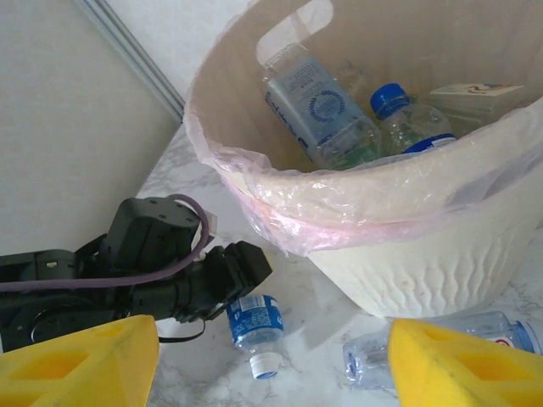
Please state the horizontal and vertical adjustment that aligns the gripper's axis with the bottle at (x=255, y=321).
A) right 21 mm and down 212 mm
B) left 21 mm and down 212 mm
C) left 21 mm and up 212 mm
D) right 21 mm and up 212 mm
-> B
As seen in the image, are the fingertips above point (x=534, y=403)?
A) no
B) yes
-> B
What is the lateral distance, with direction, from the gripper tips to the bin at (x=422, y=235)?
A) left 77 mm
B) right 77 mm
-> B
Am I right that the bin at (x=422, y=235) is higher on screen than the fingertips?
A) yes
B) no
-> A
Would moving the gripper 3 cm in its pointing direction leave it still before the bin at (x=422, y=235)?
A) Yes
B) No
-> A
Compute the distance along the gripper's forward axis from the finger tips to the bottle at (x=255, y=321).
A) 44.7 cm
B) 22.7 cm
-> B
